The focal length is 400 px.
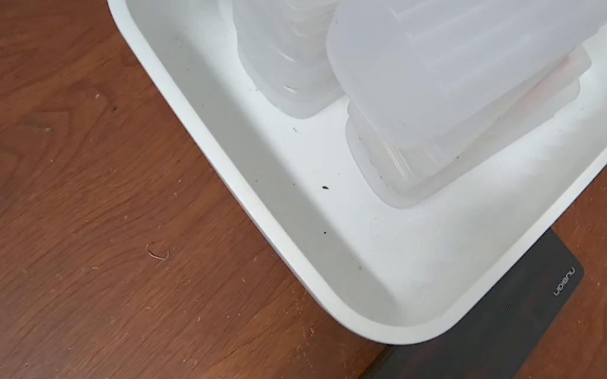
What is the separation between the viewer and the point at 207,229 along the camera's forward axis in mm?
252

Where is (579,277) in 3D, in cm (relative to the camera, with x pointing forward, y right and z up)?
(25.7, 20.0, -5.8)

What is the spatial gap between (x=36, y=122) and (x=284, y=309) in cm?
17.4

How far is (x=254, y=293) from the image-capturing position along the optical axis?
0.24 meters

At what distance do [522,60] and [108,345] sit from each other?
0.910 feet

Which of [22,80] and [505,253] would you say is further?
[22,80]

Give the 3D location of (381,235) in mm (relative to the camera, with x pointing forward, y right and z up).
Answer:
(268, 54, -30)

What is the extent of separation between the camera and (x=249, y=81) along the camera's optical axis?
0.29 meters

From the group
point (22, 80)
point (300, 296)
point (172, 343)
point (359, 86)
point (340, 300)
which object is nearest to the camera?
point (340, 300)

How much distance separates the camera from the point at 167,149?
0.876 ft

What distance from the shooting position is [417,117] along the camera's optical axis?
20.7 centimetres

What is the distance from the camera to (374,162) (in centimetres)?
25.4

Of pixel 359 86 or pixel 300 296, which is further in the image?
pixel 300 296

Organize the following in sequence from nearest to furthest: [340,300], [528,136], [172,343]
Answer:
[340,300]
[172,343]
[528,136]

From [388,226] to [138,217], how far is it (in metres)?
0.16

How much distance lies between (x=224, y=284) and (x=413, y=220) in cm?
13.4

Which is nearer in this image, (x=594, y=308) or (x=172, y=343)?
(x=172, y=343)

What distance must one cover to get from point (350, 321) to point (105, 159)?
0.17 metres

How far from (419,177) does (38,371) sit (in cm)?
22.6

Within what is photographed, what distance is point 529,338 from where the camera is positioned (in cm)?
23.7

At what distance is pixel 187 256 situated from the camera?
245 millimetres

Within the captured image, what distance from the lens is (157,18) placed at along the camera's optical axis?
25.0 cm

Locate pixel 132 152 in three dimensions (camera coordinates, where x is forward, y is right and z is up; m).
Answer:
(0.262, -0.100, 0.018)
